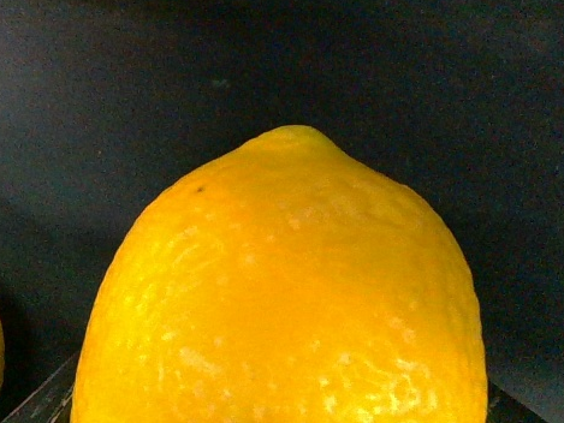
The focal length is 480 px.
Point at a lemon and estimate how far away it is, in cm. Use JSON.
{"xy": [279, 315], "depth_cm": 6.0}
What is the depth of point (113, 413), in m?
0.064
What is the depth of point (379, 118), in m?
0.125
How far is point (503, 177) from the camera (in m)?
0.123
